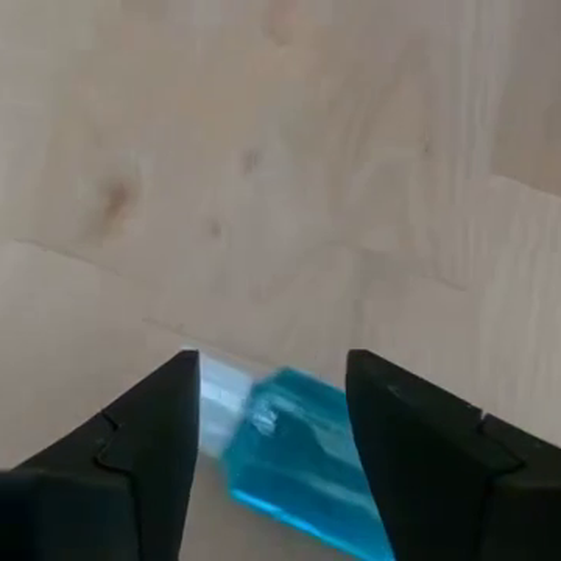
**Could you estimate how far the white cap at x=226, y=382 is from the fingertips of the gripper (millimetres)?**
30

